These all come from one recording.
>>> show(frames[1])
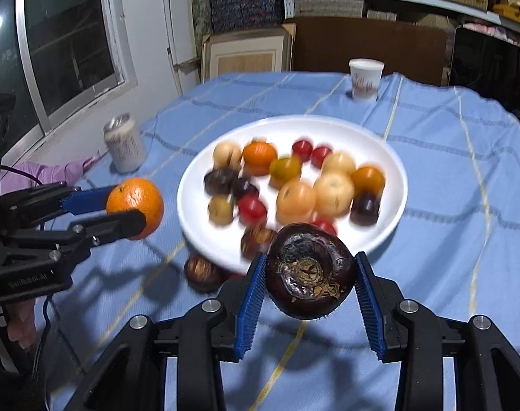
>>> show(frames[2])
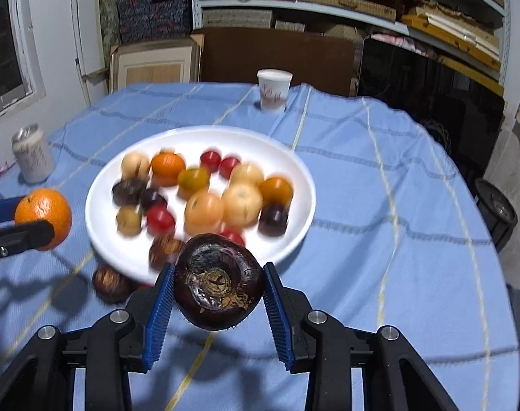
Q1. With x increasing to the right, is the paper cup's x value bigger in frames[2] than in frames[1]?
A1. no

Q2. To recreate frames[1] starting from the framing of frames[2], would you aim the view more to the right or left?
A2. left

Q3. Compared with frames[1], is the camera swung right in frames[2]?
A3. yes

